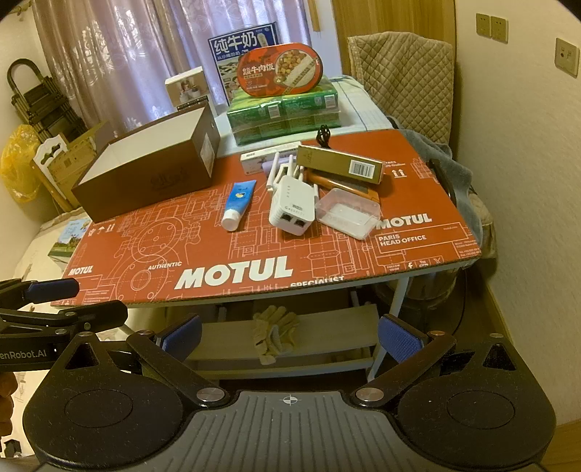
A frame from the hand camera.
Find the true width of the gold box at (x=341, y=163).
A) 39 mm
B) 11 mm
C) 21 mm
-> A
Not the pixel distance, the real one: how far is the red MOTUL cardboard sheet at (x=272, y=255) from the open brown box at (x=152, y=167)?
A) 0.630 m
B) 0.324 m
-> B
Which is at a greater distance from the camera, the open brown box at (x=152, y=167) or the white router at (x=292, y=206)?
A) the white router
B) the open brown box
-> B
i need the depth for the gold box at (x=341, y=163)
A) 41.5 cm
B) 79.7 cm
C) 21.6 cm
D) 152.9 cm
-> A
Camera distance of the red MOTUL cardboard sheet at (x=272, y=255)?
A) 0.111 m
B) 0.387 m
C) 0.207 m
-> B
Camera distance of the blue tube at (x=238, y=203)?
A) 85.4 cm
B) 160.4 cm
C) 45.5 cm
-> C
